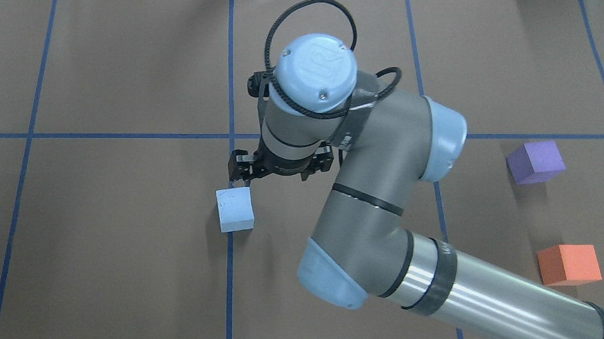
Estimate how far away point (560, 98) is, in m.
0.94
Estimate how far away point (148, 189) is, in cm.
85.9
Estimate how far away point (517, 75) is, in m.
0.96
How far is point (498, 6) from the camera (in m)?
1.03
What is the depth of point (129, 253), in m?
0.81
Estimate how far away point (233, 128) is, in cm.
90.4
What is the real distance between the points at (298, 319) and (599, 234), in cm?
59.0
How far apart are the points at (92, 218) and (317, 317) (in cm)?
44.6
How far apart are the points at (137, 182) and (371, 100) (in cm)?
55.2
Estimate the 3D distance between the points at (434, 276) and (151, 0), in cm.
87.9
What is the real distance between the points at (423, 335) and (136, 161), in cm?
61.4
